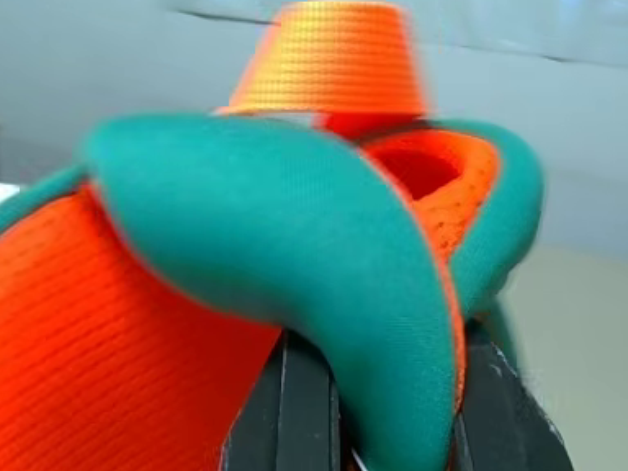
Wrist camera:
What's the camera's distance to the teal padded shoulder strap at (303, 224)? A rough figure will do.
10cm
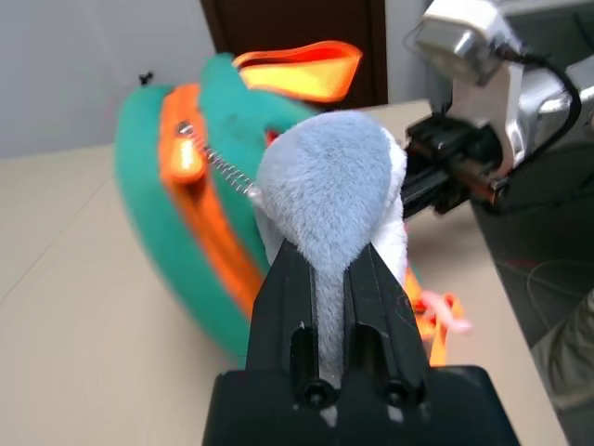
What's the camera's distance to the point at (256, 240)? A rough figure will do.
19cm
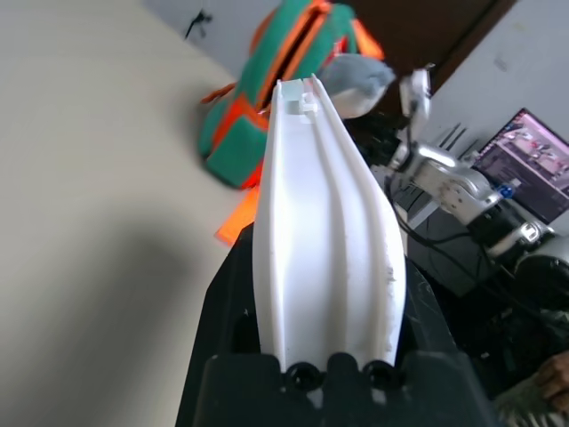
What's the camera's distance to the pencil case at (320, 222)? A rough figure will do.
9cm
